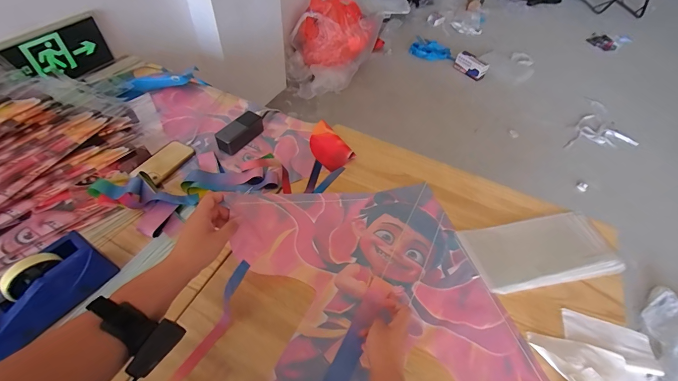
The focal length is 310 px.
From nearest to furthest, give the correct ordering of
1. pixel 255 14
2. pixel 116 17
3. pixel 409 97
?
pixel 116 17 → pixel 255 14 → pixel 409 97

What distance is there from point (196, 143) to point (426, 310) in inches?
27.40

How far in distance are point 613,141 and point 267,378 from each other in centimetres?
206.8

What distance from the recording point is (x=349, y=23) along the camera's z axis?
1.794 meters

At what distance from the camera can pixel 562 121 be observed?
70.61 inches

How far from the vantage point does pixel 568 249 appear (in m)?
0.692

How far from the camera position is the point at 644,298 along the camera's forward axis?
1145mm

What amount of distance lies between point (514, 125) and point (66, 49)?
1.980 meters

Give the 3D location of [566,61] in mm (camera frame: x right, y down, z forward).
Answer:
(1581, -897, 2177)

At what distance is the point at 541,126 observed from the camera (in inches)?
69.70

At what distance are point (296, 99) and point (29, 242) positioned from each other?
1359 mm

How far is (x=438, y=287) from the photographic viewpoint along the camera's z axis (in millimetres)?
639

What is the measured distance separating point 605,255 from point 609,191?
1.118 m

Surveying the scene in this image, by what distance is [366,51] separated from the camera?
191.1 centimetres

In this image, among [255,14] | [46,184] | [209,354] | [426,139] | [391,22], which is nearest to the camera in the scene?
[209,354]

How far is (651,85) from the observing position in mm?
2007

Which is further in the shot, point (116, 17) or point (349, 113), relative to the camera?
point (349, 113)

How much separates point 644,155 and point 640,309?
914 millimetres

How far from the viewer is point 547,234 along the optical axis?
72.2cm

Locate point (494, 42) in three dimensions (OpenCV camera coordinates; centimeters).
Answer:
(114.9, -109.3, 231.0)

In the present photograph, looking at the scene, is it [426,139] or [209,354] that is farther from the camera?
[426,139]

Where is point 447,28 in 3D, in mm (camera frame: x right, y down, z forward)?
(845, -1262, 2443)

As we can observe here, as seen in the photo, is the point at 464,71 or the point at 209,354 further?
the point at 464,71
